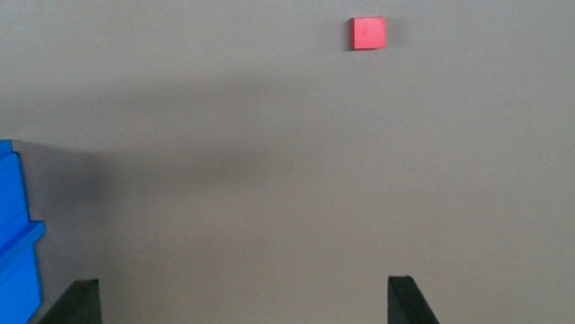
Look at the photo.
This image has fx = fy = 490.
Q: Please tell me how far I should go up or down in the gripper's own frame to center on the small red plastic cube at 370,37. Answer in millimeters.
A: up 95 mm
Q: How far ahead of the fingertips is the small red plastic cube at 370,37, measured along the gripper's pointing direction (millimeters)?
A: about 405 mm
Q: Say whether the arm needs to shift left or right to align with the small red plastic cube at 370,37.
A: right
